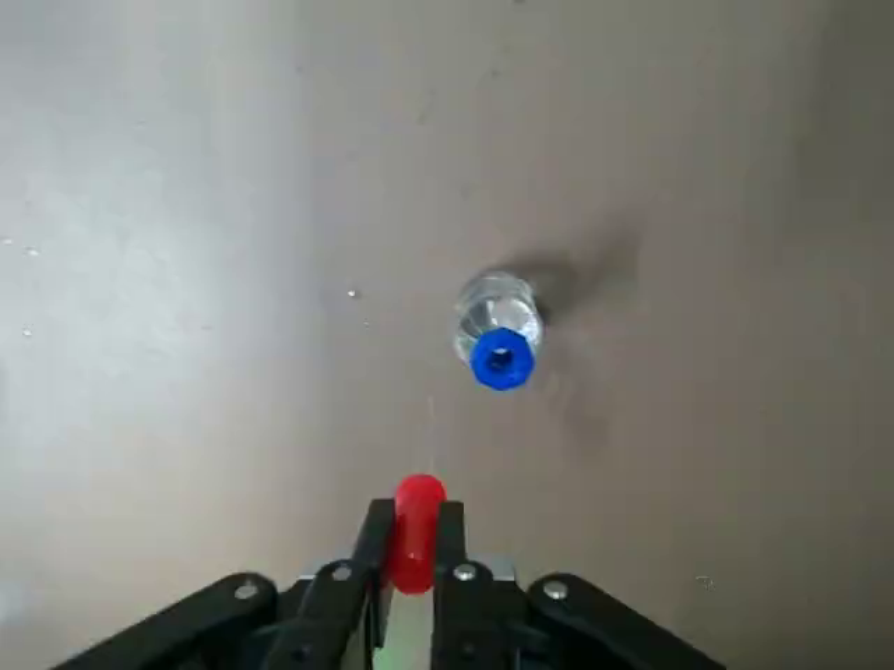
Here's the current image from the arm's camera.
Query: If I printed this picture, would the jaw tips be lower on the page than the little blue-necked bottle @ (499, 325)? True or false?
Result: true
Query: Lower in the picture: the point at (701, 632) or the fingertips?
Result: the point at (701, 632)
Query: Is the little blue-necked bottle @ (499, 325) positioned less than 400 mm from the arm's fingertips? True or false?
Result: true
